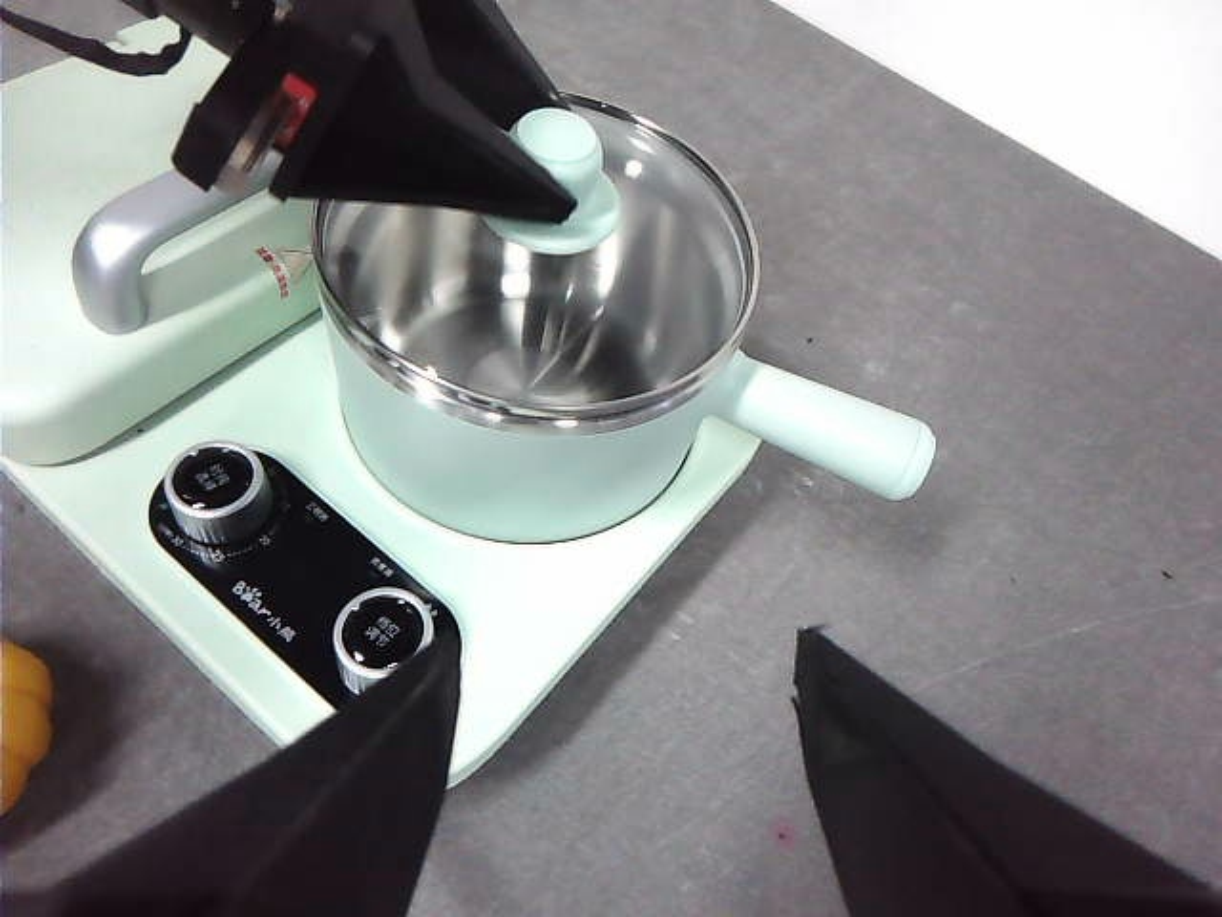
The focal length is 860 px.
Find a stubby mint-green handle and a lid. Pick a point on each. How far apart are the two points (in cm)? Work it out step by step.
Stubby mint-green handle: pixel (875, 447), depth ≈ 31.7 cm
Lid: pixel (531, 358), depth ≈ 33.2 cm
Difference across the image ≈ 13.3 cm
Depth difference = 33.2 − 31.7 = 1.5 cm
Distance = √(difference across the image² + depth difference²) = √(13.3² + 1.5²) = 13.4 cm
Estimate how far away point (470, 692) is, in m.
0.30
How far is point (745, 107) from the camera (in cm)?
61.8
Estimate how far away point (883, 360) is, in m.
0.51
